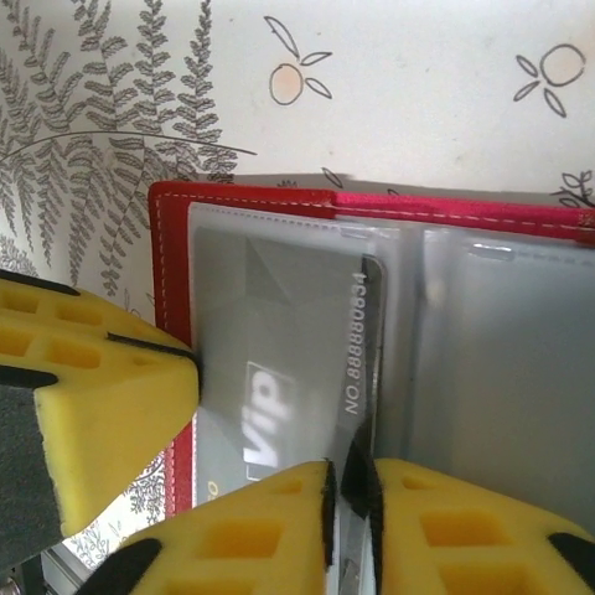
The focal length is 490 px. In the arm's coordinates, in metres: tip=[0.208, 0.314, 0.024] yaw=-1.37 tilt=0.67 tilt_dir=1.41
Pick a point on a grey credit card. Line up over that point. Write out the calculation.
Grey credit card: pixel (283, 316)
Spot straight below the gripper: (354, 479)
Offset right in the image ~ -0.021 m
Offset up in the image ~ 0.029 m
Image right, in the arm's axes = (cos(yaw), sin(yaw)) = (cos(-1.37), sin(-1.37)) = (0.199, -0.980)
Image up, in the arm's axes = (-sin(yaw), cos(yaw)) = (0.980, 0.199)
Move = offset right * image right + offset up * image up = -0.021 * (0.199, -0.980) + 0.029 * (0.980, 0.199) = (0.024, 0.026) m
New position = tip + move = (0.208, 0.314) + (0.024, 0.026) = (0.232, 0.340) m
Distance to move = sqrt(0.024**2 + 0.026**2) = 0.035 m
Lined up before moving (within 0.02 m)? 0.035 >= 0.02, so no
